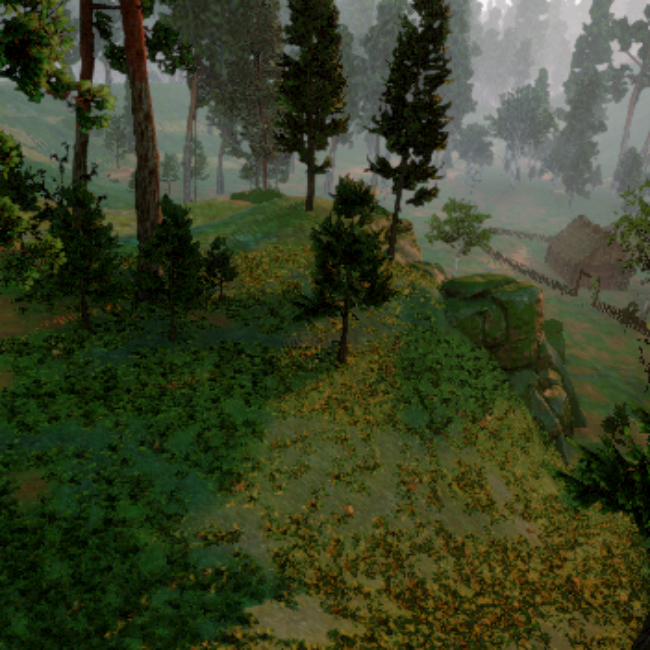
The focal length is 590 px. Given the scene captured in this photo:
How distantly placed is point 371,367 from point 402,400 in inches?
91.7

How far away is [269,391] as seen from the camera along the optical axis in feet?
83.4

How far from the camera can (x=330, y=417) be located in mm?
25388

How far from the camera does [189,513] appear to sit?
64.1 ft

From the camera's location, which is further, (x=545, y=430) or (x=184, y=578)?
(x=545, y=430)

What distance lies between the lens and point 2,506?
62.1 ft

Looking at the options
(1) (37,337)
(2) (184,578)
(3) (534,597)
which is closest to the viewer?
(2) (184,578)

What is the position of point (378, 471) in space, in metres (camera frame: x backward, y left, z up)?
(-24.24, -2.27, -6.12)

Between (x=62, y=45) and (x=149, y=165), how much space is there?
19.8 meters

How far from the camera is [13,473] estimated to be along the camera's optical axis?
65.4ft

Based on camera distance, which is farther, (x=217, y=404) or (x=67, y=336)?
(x=67, y=336)

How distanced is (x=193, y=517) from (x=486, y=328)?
20.7 m

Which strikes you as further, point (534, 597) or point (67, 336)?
point (67, 336)

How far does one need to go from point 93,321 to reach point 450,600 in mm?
19093

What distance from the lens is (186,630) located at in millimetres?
15002

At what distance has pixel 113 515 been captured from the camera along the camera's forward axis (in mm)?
18930

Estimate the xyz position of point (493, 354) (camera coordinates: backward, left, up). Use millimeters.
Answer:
(-34539, -10044, -1814)

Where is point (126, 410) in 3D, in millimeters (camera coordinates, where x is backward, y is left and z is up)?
(-22406, 7321, -3226)

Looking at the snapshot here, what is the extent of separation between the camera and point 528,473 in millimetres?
31787

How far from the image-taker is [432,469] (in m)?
26.1

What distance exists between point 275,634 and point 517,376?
23.7 m

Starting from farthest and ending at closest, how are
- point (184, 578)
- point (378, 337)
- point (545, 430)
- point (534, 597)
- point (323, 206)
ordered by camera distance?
point (323, 206) → point (545, 430) → point (378, 337) → point (534, 597) → point (184, 578)

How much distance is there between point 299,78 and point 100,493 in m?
29.0
